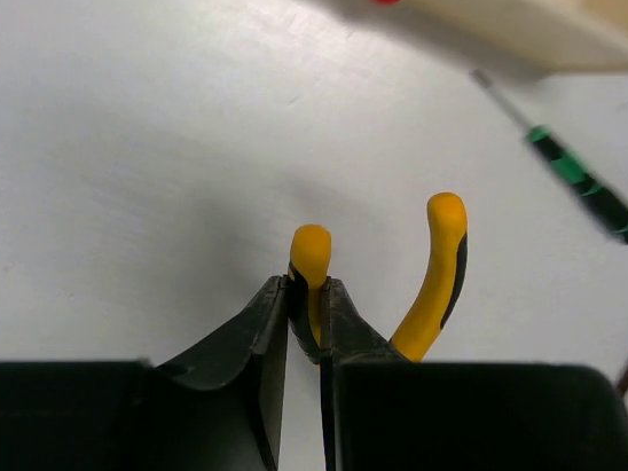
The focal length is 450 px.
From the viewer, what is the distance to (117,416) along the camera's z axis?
36mm

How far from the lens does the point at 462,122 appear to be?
241 millimetres

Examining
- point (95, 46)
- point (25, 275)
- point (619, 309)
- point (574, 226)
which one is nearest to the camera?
point (95, 46)

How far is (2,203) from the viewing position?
221mm

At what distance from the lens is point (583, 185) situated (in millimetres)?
253

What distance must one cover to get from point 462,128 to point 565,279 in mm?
123

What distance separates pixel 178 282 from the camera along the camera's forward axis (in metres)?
0.246

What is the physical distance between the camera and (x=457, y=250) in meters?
0.147

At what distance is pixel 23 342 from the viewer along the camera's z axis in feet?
0.800

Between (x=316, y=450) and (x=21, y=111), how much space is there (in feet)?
0.843

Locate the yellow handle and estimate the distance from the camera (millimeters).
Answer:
(311,249), 136 millimeters

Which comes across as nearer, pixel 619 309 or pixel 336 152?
pixel 336 152

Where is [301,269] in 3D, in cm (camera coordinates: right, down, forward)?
(-0.4, 1.0, 13.7)

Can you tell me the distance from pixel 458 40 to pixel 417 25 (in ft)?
0.077

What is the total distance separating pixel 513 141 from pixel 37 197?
0.827 ft

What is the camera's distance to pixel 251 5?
21.0 centimetres

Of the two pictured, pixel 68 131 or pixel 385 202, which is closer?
pixel 68 131

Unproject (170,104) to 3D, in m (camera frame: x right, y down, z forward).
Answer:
(-0.069, -0.063, 0.218)
